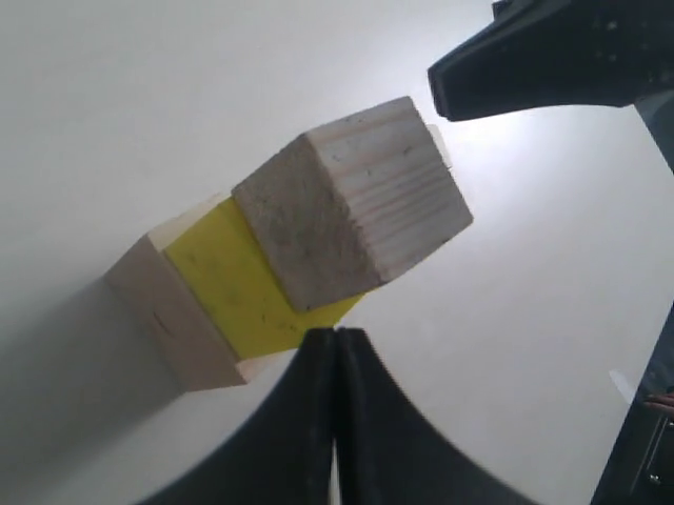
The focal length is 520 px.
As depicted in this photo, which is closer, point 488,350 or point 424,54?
point 488,350

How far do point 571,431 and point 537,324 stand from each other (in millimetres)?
96

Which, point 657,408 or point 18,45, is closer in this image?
point 18,45

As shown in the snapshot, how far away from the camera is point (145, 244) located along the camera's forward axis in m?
0.23

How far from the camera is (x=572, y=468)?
44.9 cm

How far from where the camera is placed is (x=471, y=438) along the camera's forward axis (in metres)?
0.40

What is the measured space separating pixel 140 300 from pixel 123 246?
0.04m

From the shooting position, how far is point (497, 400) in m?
0.42

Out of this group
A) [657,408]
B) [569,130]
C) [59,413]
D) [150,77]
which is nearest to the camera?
[59,413]

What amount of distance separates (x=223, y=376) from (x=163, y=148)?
0.15 metres

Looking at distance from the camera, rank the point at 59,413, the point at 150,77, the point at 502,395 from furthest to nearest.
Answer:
1. the point at 502,395
2. the point at 150,77
3. the point at 59,413

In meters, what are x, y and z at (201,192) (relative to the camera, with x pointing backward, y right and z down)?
(-0.328, -0.084, -0.024)

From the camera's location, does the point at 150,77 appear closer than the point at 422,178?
No

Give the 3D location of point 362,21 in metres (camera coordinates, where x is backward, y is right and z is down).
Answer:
(-0.467, 0.025, -0.187)

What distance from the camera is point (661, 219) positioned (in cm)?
69.2

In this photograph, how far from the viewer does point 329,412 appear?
0.08m

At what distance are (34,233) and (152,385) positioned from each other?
0.328 ft

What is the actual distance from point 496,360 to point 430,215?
0.31m

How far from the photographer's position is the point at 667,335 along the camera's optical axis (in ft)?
2.00

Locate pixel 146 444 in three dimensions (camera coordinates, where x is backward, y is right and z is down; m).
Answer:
(-0.270, -0.097, 0.111)

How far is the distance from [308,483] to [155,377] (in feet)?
0.80

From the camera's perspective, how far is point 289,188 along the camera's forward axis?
0.519 feet

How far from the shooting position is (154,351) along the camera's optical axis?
28.4 centimetres
